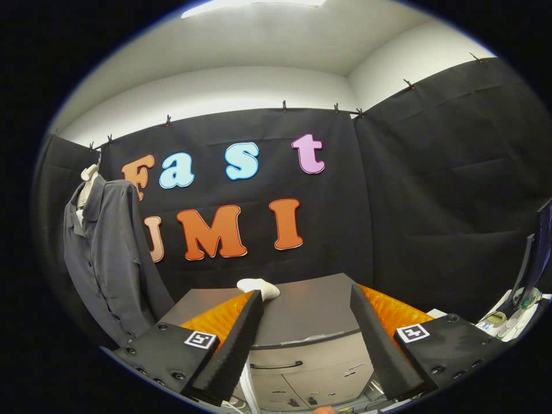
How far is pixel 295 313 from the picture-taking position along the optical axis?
1.199ft

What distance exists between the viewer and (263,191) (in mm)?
1079

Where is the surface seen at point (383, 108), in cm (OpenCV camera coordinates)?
(65.8, -74.9, 91.6)

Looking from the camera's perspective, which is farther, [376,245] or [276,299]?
[376,245]

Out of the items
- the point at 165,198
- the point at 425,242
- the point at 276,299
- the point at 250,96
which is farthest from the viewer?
the point at 250,96

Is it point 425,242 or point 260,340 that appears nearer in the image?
point 260,340

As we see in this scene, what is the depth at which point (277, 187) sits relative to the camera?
1.094 metres

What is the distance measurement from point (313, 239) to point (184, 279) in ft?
2.784

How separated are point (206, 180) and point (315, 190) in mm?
656

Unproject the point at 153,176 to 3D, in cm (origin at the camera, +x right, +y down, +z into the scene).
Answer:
(-77.2, -22.4, 98.3)

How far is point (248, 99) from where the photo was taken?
4.347ft

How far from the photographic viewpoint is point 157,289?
0.395 metres

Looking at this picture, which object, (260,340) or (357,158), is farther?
(357,158)

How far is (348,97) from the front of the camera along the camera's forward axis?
4.957 feet

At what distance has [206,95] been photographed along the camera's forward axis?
1266mm

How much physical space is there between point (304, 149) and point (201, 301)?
1060 mm

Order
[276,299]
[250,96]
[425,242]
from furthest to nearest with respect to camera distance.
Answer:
1. [250,96]
2. [425,242]
3. [276,299]

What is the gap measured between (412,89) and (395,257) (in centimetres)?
118.2

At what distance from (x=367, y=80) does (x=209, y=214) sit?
195.7 centimetres

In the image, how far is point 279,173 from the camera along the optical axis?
1098mm

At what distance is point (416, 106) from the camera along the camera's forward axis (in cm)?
66.7

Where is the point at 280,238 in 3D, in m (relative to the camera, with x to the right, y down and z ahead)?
(0.023, 0.208, 1.083)

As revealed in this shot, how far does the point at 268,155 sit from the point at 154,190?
749mm
